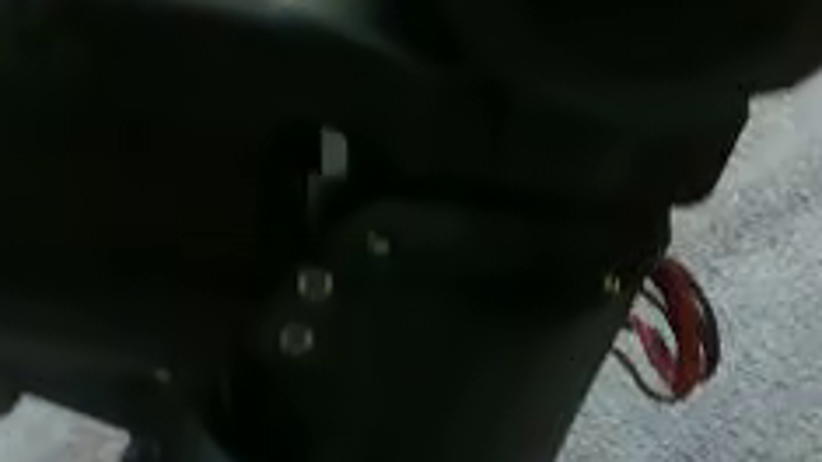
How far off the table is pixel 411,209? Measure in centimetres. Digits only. 21.9
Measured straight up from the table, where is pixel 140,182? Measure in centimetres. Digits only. 22.6
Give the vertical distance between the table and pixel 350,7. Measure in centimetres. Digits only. 24.6
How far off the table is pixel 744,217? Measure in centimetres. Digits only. 0.0
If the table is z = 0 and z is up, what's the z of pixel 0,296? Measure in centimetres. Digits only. 21.0
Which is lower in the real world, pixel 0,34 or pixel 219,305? pixel 219,305
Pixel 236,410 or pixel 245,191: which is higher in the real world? pixel 245,191
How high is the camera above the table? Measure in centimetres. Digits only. 41.1
